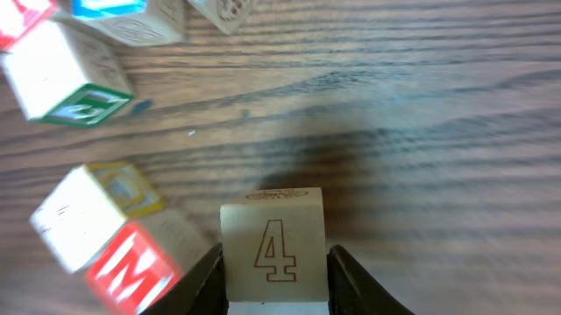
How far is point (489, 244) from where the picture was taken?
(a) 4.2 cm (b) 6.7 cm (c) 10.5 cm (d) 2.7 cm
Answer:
c
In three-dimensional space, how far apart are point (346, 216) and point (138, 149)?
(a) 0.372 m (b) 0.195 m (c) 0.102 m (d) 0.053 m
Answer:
c
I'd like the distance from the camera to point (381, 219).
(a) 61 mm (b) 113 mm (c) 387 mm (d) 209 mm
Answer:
b
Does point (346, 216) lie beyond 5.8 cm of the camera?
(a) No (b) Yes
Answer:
b
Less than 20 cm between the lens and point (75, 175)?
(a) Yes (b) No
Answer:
a
